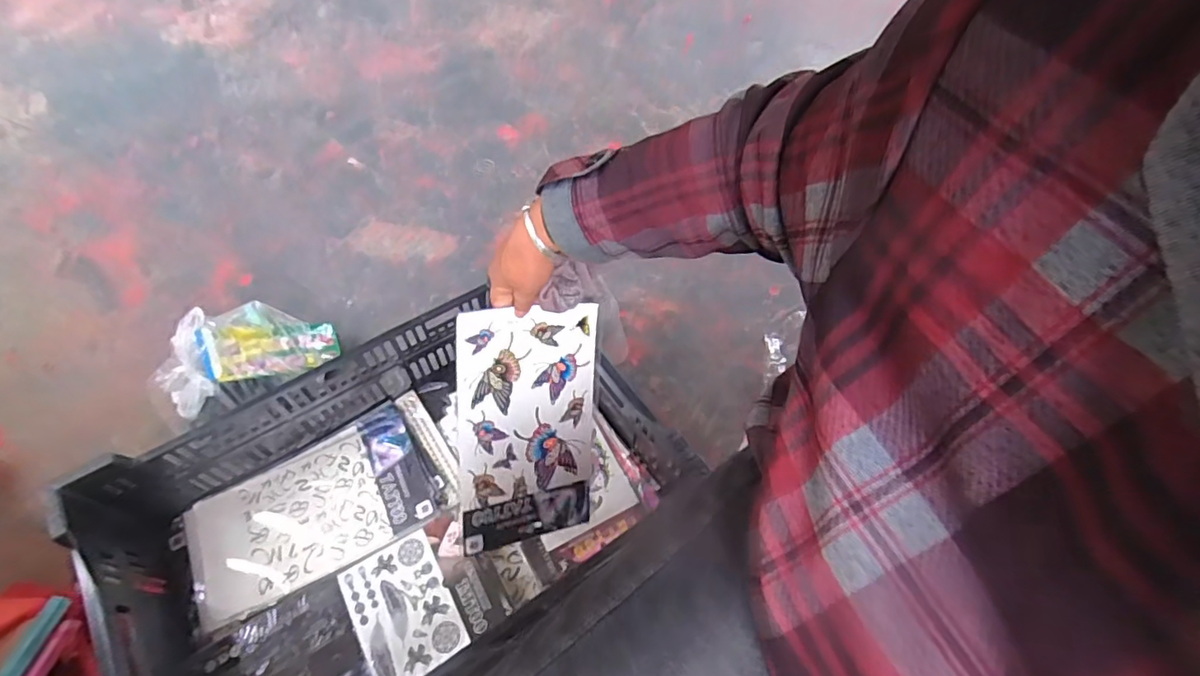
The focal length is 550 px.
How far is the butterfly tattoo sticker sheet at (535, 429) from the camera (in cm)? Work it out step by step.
Endpoints: (535, 305), (538, 536)
Real span ≈ 25.8 cm
Span in the image = √((538 − 535)² + (536 − 305)²) = 231 px
Distance = focal length × real span ÷ span in the image = 550 × 25.8 ÷ 231 = 61.4 cm
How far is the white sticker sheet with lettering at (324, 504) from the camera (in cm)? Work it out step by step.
Endpoints: (191, 576), (420, 457)
Real span ≈ 33.5 cm
Span in the image = √((420 − 191)² + (576 − 457)²) = 258 px
Distance = focal length × real span ÷ span in the image = 550 × 33.5 ÷ 258 = 71.4 cm
